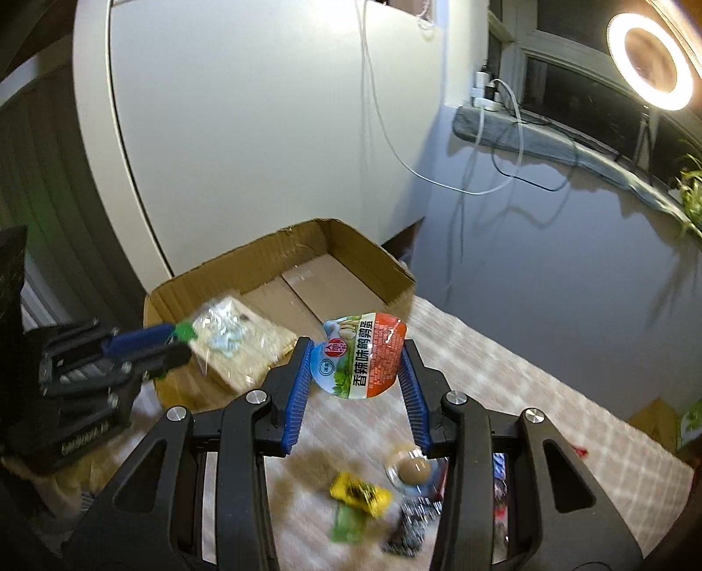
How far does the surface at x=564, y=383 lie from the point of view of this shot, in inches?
23.0 in
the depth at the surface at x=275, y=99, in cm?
27.1 cm
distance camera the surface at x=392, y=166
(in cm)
51.4 cm
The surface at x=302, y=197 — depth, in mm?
392 mm
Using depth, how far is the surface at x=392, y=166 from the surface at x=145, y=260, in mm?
466 mm
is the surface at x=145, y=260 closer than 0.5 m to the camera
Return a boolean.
True
